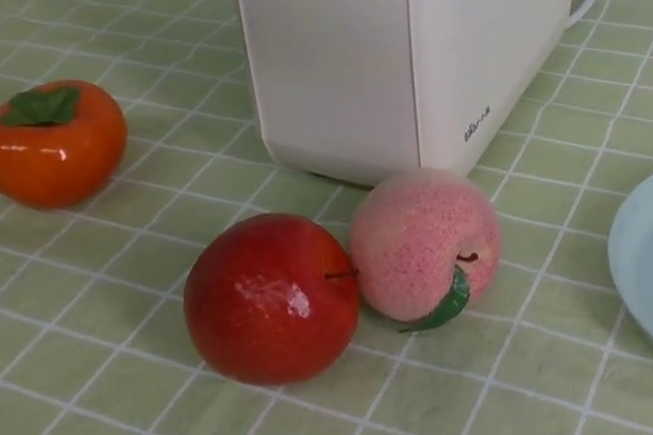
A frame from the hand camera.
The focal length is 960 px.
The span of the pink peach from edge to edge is 3.0 inches.
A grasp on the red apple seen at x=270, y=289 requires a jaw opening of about 3.2 inches.
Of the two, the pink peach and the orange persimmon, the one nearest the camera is the pink peach.
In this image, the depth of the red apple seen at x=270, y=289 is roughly 17.3 inches.
